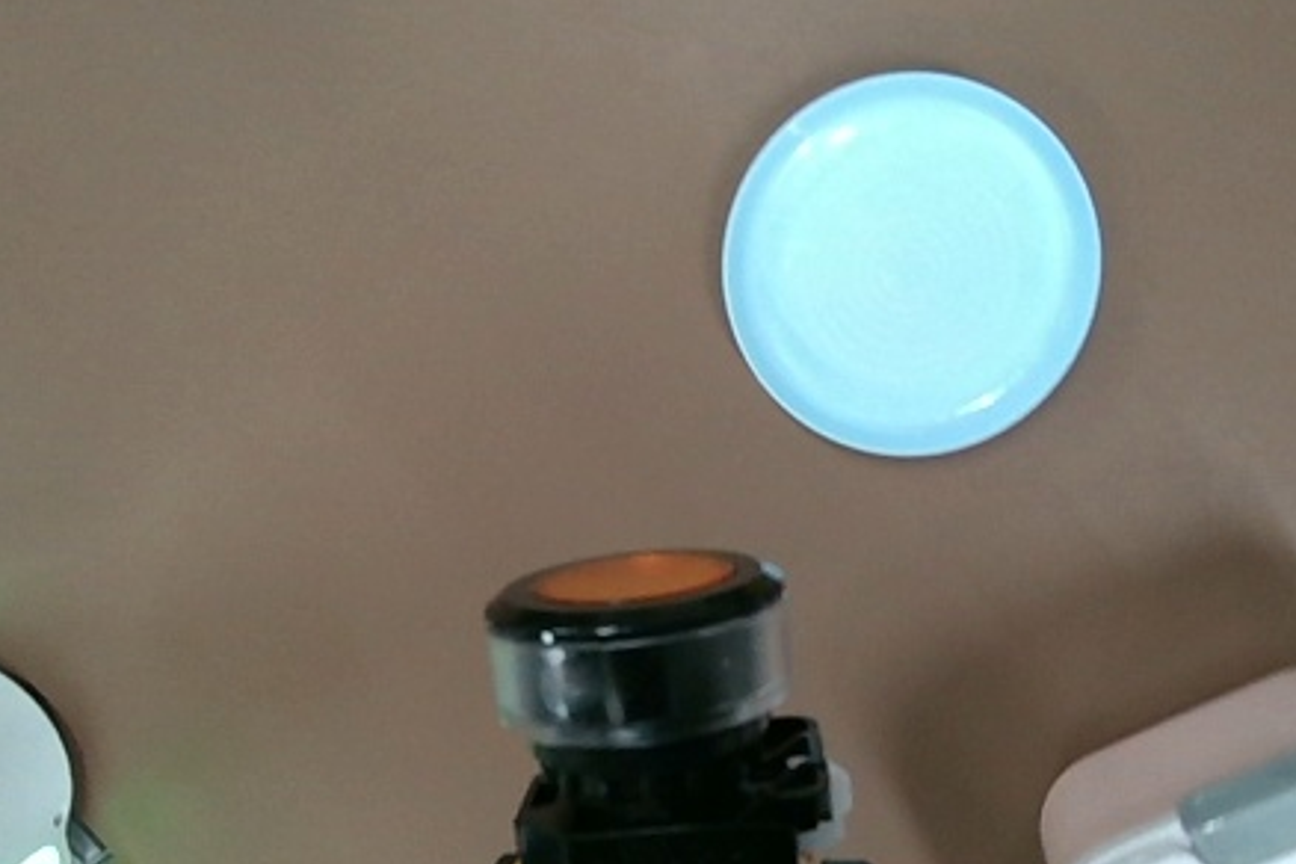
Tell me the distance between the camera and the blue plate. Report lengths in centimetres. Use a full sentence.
The blue plate has a depth from the camera of 58.2 cm.
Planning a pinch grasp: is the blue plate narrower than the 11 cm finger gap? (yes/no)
No.
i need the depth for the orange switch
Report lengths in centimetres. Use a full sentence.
From the look of it, the orange switch is 13.1 cm from the camera.
